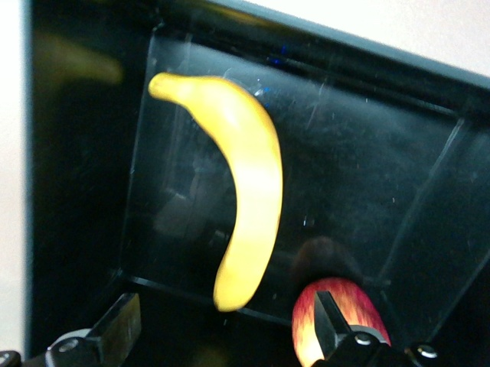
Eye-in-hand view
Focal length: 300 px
Query: Determine the axial distance between the fingertips and the banana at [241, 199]. Measure in cm.
Result: About 3.8 cm.
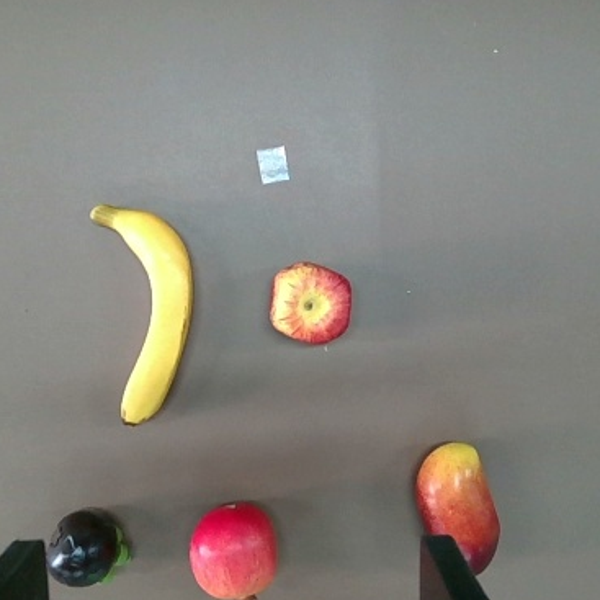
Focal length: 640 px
Query: Determine the axial distance between the fingertips and the red apple at [309, 301]. Measure in cm.
Result: About 34.9 cm.
